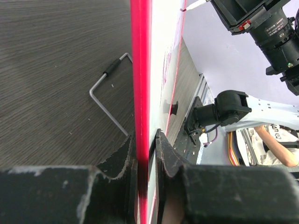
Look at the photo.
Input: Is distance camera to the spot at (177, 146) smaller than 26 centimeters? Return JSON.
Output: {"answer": false}
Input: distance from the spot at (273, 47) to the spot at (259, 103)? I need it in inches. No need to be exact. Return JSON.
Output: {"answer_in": 8}
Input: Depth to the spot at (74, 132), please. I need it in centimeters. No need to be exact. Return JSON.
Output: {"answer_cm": 23}
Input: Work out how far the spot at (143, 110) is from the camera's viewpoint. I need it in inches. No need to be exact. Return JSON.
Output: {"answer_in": 3}
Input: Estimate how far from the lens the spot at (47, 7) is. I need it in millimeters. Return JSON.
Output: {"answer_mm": 243}
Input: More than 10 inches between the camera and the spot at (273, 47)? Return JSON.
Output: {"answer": true}
